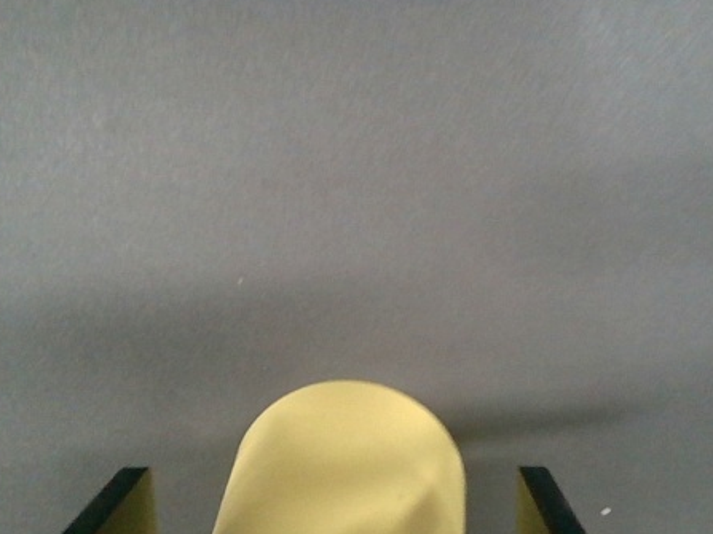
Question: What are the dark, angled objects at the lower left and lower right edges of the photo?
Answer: The gripper's fingers

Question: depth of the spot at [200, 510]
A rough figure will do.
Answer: Roughly 207 millimetres.

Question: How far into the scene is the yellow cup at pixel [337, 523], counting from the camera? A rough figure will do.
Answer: Roughly 136 millimetres.

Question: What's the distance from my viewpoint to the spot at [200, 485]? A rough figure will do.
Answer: Roughly 205 millimetres.

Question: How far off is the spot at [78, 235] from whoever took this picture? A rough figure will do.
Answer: Roughly 192 millimetres.

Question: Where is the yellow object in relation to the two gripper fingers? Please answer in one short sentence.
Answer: The yellow object is between the two gripper fingers.

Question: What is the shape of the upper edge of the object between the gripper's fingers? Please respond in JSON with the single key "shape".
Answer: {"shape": "rounded"}

